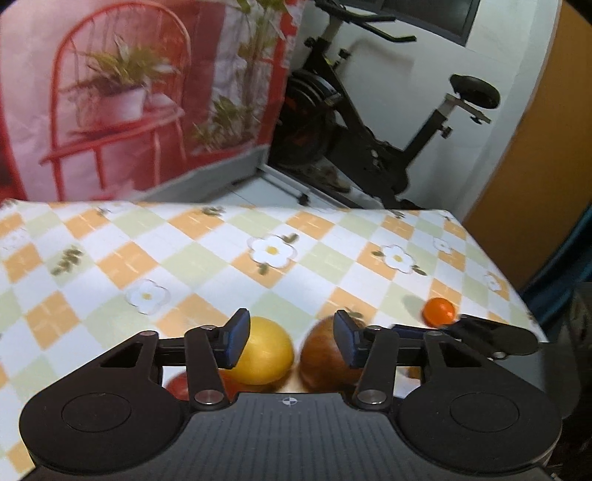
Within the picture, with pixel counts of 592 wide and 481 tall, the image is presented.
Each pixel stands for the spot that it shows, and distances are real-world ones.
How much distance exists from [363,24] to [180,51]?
88.8 centimetres

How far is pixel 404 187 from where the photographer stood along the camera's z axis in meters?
1.128

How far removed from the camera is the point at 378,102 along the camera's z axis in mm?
1186

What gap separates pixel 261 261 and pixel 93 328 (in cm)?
20.1

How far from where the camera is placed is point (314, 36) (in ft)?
3.158

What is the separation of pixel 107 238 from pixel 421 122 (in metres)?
1.327

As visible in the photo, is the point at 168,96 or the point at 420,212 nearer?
the point at 420,212

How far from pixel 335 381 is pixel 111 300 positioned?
22.3cm

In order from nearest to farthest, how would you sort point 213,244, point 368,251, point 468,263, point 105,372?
point 105,372, point 213,244, point 368,251, point 468,263

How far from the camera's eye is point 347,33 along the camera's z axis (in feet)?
3.491

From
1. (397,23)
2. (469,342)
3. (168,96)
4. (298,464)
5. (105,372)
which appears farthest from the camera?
(397,23)

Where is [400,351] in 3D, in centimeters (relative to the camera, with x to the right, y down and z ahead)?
(4.1, 3.8, 9.3)

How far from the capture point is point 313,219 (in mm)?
405

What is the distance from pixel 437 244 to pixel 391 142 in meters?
1.002

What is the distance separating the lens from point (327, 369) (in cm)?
18.6

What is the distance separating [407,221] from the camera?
1.530 feet

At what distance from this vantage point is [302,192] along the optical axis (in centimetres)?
131.1

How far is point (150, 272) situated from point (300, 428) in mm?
270

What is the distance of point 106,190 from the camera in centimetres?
65.3

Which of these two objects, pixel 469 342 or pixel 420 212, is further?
pixel 420 212

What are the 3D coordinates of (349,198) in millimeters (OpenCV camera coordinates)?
(303, -261, 1372)

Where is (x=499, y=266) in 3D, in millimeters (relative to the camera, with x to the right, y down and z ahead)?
(670, 54, 701)
